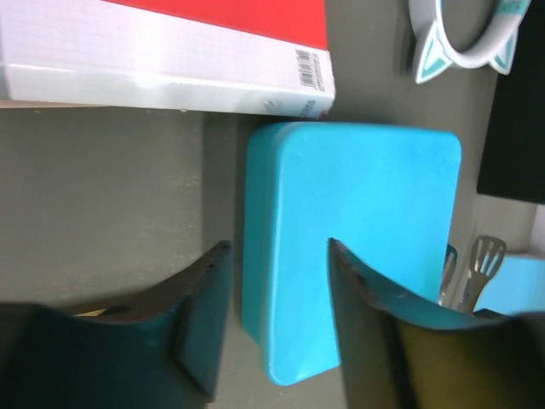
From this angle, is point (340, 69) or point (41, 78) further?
point (340, 69)

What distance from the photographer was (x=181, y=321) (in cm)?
7.5

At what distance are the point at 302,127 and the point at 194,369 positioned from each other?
0.493ft

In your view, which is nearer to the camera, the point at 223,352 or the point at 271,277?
the point at 271,277

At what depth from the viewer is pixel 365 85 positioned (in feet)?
0.99

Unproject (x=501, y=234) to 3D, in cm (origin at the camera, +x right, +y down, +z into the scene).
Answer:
(36.0, 4.7, 52.6)

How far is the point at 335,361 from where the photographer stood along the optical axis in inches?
9.95

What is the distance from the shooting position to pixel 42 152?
0.595ft

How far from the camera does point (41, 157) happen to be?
182 mm

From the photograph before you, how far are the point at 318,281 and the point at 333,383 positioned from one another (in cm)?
20.2

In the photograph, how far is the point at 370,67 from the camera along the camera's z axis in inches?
11.77

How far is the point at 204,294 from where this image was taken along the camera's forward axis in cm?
9.6

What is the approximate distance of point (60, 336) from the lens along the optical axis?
4.0cm

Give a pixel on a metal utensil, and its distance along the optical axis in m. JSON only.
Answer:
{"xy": [482, 259], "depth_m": 0.469}

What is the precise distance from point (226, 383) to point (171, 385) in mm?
244

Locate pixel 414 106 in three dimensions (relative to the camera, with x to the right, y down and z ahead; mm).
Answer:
(143, -103, 344)

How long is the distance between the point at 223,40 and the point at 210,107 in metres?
0.04

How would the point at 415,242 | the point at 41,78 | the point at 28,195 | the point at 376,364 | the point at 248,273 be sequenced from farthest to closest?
the point at 415,242
the point at 248,273
the point at 28,195
the point at 41,78
the point at 376,364
